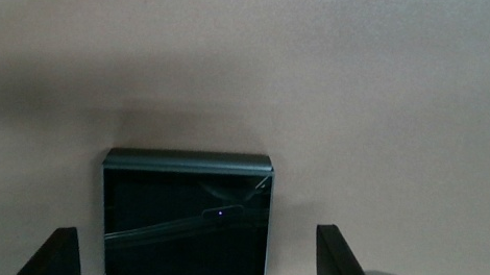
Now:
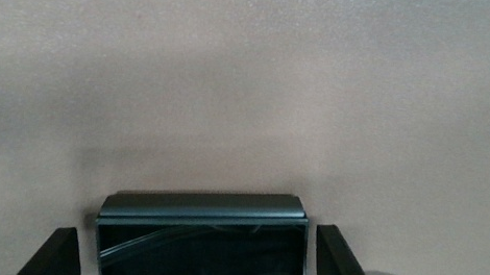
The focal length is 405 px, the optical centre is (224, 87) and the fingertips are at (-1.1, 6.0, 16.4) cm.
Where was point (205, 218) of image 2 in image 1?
[192, 167]
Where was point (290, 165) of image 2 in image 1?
[262, 131]
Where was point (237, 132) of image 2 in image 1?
[220, 102]
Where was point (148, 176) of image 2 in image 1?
[145, 133]
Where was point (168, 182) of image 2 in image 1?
[162, 139]
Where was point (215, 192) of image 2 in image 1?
[200, 149]
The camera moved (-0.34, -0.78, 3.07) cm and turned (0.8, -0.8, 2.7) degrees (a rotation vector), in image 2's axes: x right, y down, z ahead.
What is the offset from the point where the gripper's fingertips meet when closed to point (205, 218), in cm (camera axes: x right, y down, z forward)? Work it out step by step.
Same point in image 1: (192, 167)
Lens distortion: small
Corrected for the turn = (192, 167) rotated by (-0.8, 0.8, -2.7) degrees = (202, 174)
Parallax in y = 174 - 218 = -44 px
Pixels from centre = 174 - 87 = 87 px
Depth = (focal length * move down - pixels from centre * move ahead) / parallax = (405 * (-0.78) - 87 * 3.07) / (-44) = (-315.9 - 267.09) / (-44) = -582.99 / (-44) = 13.2 cm
Right of the camera = (x - centre x) * depth / focal length = (205 - 224) * 13.2 / 405 = -0.6 cm
Down from the camera = (y - centre y) * depth / focal length = (218 - 87) * 13.2 / 405 = 4.3 cm
Offset = (right, down, depth) - fingertips = (-0.6, 4.3, 13.2) - (-1.1, 6.0, 16.4) = (0.5, -1.7, -3.2) cm
Would closing now pinch that exact spot? no
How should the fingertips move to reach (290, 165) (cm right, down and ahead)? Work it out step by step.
Same point in image 1: (262, 131)
Lens distortion: small
Corrected for the turn = (262, 131) rotated by (-0.8, 0.8, -2.7) degrees = (270, 135)
Parallax in y = 135 - 165 = -30 px
Pixels from centre = 135 - 87 = 48 px
Depth = (focal length * move down - pixels from centre * move ahead) / parallax = (405 * (-0.78) - 48 * 3.07) / (-30) = (-315.9 - 147.36) / (-30) = -463.26 / (-30) = 15.4 cm
Right of the camera = (x - centre x) * depth / focal length = (290 - 224) * 15.4 / 405 = 2.5 cm
Down from the camera = (y - centre y) * depth / focal length = (165 - 87) * 15.4 / 405 = 3.0 cm
Offset = (right, down, depth) - fingertips = (2.5, 3.0, 15.4) - (-1.1, 6.0, 16.4) = (3.6, -3.0, -1.0) cm
Would closing now pinch that exact spot? no
